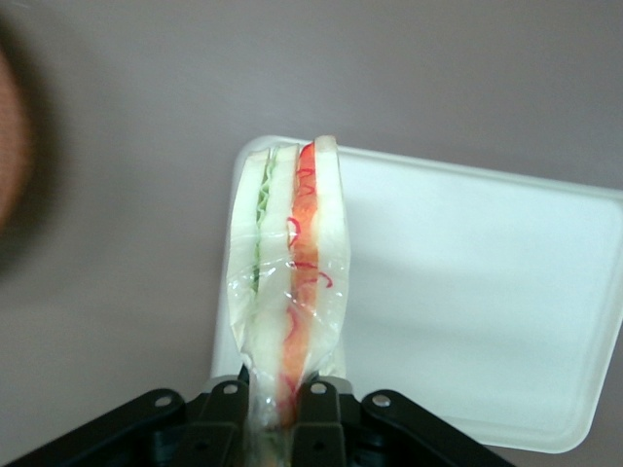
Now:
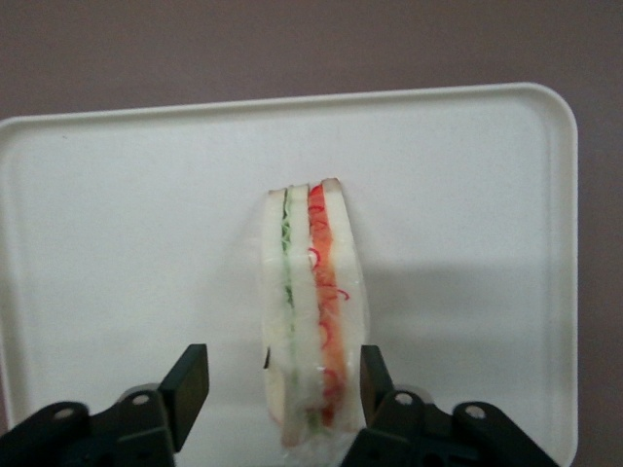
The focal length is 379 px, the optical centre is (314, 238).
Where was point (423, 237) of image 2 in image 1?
[529, 281]
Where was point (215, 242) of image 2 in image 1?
[394, 254]
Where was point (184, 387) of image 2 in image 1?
on the gripper
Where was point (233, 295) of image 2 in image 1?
[396, 291]
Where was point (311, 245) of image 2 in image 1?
moved
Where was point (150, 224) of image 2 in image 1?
[354, 232]
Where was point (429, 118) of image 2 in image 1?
[556, 205]
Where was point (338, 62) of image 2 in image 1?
[508, 154]
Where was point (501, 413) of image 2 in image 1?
on the gripper
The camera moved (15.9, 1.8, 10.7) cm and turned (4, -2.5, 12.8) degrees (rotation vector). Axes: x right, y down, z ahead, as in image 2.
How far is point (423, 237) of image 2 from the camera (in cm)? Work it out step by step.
Match in image 1: (529, 281)
Lens distortion: small
With the camera's turn undone = (529, 281) rotated by (-4, 2.5, -12.8) degrees = (560, 257)
Disparity in x = 560 - 423 = 137 px
Pixels from centre = 560 - 314 = 246 px
Depth = (focal length * move right - pixels from centre * move ahead) / disparity = (379 * 15.9 - 246 * 10.7) / 137 = (6026.1 - 2632.2) / 137 = 3393.9 / 137 = 24.8 cm
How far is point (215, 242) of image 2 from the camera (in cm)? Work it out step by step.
Match in image 1: (394, 254)
Lens distortion: small
With the camera's turn undone = (394, 254) rotated by (-4, 2.5, -12.8) degrees = (416, 260)
Disparity in x = 416 - 215 = 201 px
Pixels from centre = 416 - 314 = 102 px
Depth = (focal length * move right - pixels from centre * move ahead) / disparity = (379 * 15.9 - 102 * 10.7) / 201 = (6026.1 - 1091.4) / 201 = 4934.7 / 201 = 24.6 cm
